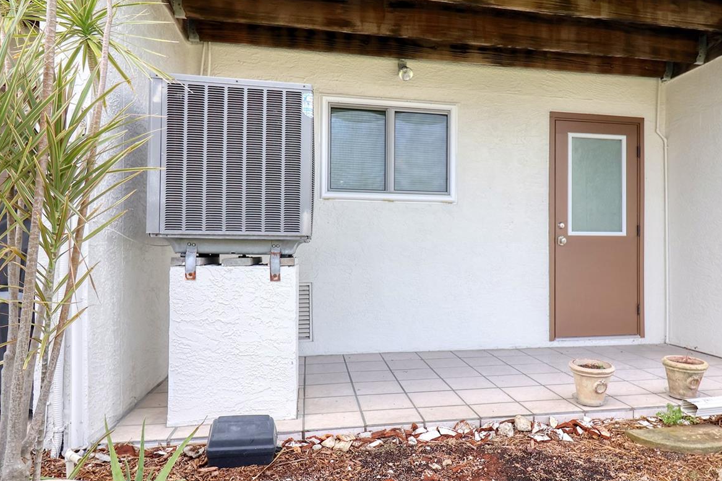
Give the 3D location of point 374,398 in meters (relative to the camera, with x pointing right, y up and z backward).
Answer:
(0.10, -0.97, -2.79)

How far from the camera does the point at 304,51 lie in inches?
158

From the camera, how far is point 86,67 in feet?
7.48

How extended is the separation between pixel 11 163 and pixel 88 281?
3.77 feet

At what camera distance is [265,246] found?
2563 millimetres

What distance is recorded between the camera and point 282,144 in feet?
8.28

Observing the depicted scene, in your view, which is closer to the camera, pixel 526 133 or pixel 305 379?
pixel 305 379

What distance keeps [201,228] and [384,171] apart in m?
2.00

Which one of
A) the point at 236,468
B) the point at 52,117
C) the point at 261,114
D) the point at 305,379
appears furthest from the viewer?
the point at 305,379

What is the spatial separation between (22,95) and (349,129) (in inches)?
117

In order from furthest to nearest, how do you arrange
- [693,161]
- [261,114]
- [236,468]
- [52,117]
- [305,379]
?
[693,161]
[305,379]
[261,114]
[236,468]
[52,117]

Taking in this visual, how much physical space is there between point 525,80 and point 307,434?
357cm

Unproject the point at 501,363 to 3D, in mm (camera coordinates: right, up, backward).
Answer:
(1145, -991, -3555)

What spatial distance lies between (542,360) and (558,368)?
10.5 inches

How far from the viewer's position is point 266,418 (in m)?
2.28

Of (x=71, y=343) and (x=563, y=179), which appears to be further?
(x=563, y=179)

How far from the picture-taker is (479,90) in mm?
4133

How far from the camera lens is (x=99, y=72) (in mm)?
1498

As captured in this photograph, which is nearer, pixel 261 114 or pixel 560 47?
pixel 261 114

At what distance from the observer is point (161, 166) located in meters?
2.48

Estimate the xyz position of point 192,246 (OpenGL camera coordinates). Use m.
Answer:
(-0.87, -0.03, -2.53)

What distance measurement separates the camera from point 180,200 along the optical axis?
97.0 inches

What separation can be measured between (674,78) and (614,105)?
621 mm
